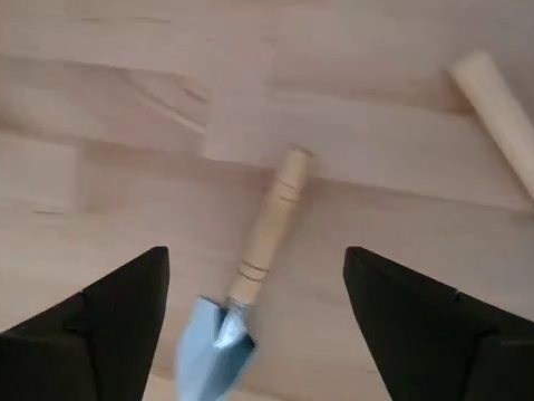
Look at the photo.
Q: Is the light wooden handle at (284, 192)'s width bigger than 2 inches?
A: No
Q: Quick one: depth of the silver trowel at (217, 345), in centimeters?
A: Approx. 21.9 centimeters
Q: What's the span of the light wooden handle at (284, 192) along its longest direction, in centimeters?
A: Approx. 9.4 centimeters
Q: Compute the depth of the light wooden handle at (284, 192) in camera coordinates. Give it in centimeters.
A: Approx. 19.9 centimeters
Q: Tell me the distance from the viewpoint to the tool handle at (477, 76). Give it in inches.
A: Approx. 7.0 inches
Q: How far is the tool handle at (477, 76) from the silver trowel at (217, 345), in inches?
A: Approx. 8.0 inches
